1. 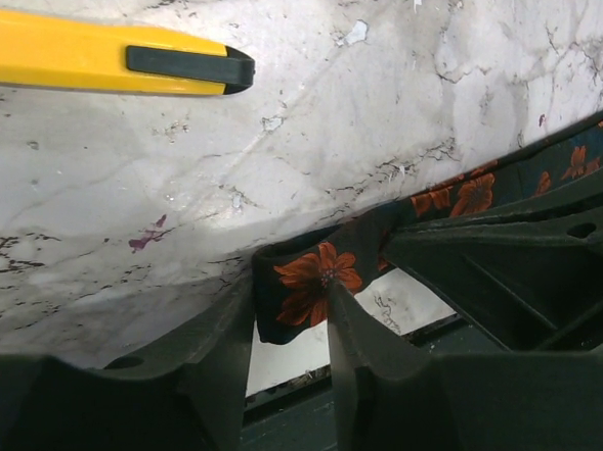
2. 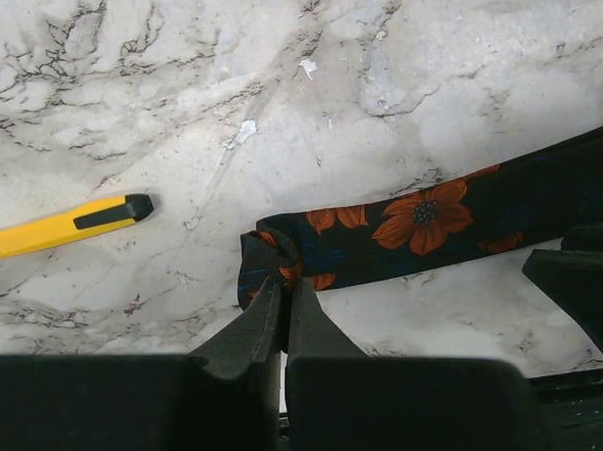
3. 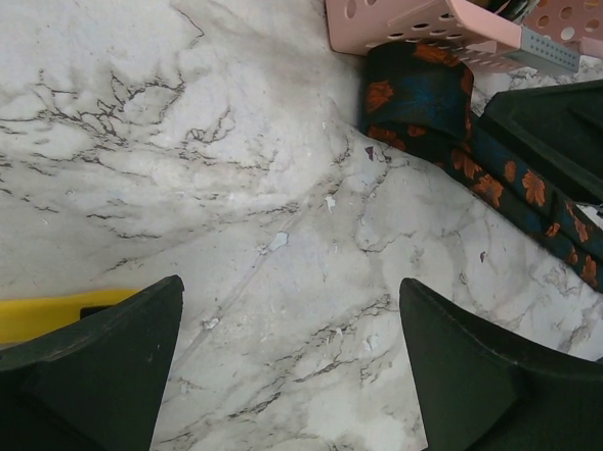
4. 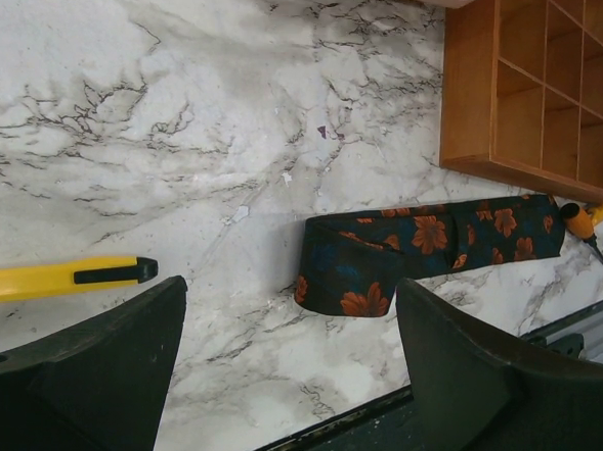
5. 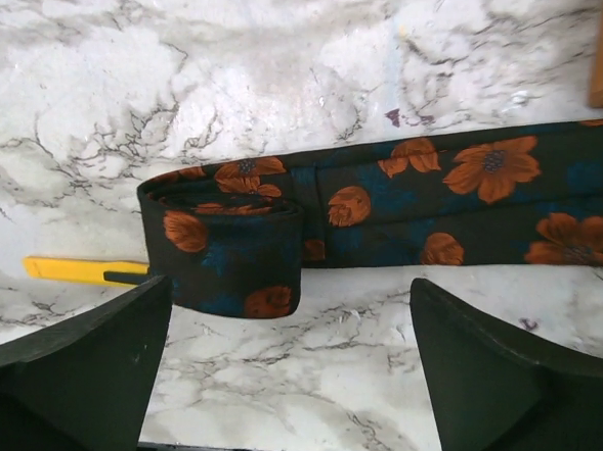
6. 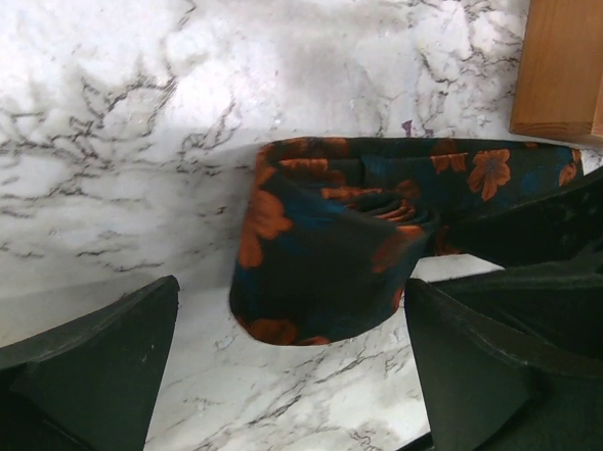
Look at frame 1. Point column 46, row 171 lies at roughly 0.105 meters from the camera.
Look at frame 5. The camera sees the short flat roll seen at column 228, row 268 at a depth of 0.183 meters.
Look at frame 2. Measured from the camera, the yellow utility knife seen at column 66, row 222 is 0.199 meters away.
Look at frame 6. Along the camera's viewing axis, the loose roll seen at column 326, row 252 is 0.129 meters out.
